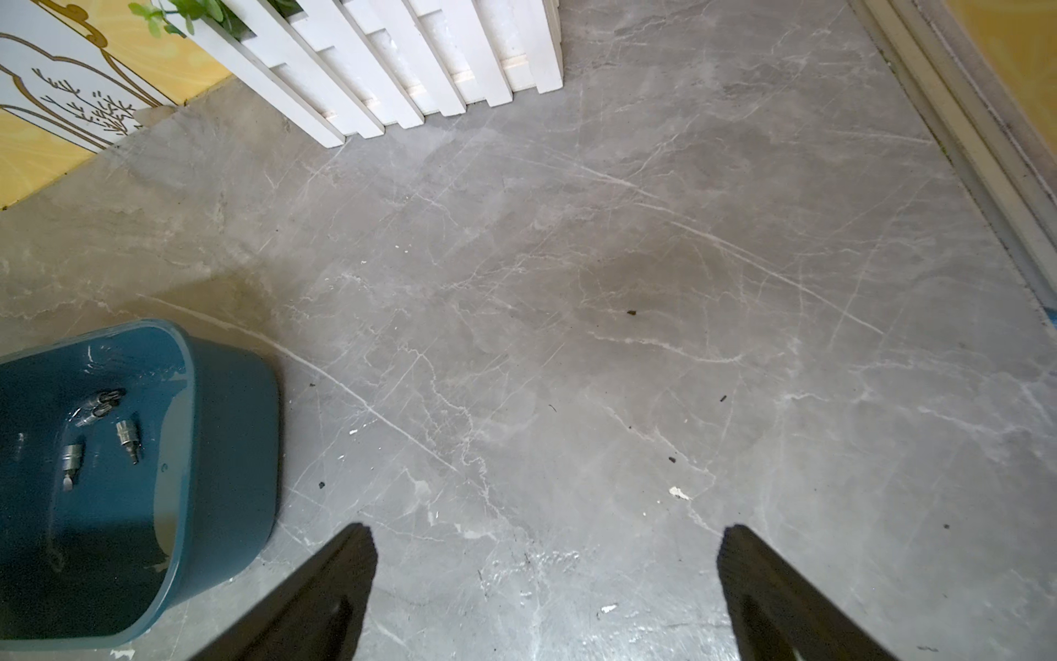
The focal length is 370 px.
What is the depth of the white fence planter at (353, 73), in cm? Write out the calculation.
True size ≈ 21.4 cm
Opposite edges: (233, 73), (561, 73)
Size in pixels = 561 − 233 = 328 px
Distance from the camera = focal length × true size / size in pixels = 370 × 21.4 / 328 = 24.1 cm
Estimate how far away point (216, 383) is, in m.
0.221
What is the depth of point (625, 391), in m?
0.216
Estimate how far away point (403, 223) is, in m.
0.279
